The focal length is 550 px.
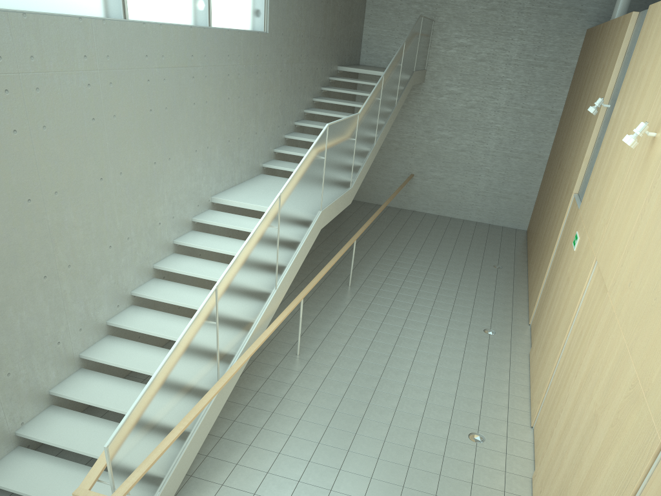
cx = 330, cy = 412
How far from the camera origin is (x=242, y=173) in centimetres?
817

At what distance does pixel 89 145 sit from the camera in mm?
4993

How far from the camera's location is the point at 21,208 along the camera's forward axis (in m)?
4.43

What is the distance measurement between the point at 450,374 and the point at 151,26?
16.6 feet

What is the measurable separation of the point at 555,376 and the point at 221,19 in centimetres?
583

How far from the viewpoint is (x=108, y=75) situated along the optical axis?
5.01 metres

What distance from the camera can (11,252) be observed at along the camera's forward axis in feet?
14.6

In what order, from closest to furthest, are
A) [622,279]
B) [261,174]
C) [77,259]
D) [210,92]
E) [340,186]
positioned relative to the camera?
[622,279]
[77,259]
[210,92]
[340,186]
[261,174]

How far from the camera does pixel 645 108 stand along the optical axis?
478cm

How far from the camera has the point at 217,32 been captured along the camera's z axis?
6.59 meters

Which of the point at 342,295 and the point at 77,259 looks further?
the point at 342,295

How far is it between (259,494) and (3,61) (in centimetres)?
387

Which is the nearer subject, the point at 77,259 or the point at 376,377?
the point at 77,259

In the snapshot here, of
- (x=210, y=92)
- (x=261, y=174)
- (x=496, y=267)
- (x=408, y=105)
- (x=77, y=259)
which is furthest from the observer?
(x=408, y=105)

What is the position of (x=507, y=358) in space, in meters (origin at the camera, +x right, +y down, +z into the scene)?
(2.53, -0.77, 7.82)

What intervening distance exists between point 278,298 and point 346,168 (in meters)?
2.81

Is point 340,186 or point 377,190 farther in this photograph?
point 377,190

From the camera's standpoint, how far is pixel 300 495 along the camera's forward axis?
16.8 feet

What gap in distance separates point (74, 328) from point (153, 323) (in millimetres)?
815

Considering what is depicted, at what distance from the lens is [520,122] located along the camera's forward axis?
12.4 m

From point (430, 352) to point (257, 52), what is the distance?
488 centimetres

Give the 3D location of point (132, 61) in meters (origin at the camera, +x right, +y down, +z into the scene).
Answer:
(-1.91, -3.37, 5.27)

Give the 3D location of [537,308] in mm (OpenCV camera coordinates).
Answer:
(3234, -1623, 8573)
